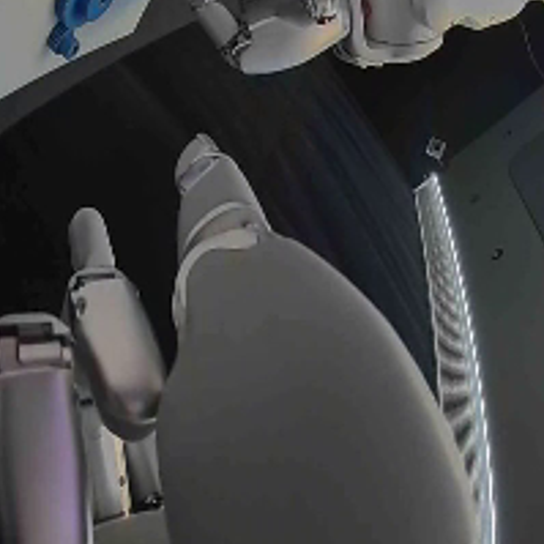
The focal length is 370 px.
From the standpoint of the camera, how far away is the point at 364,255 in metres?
1.635

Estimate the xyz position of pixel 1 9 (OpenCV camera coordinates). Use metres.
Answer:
(-0.153, -0.131, 0.159)

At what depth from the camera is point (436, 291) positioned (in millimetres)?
2511

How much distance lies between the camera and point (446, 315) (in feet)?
7.721

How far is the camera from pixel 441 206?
2995mm

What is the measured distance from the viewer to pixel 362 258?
1.601 metres

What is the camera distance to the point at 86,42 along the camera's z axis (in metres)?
0.294

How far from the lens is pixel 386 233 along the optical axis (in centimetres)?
205.3

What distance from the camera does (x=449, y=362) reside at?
2.123 m

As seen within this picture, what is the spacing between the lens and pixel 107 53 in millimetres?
367
